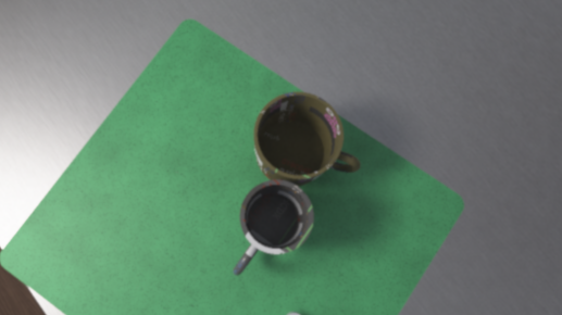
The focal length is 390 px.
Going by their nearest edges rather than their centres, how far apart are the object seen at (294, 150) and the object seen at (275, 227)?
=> About 0.5 cm.
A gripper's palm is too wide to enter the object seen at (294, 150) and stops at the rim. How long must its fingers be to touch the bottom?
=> About 8.3 cm.
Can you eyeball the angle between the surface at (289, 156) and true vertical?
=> About 90°.
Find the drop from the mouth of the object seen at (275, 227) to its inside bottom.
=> About 9.2 cm.
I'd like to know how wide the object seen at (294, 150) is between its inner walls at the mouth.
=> About 8.6 cm.
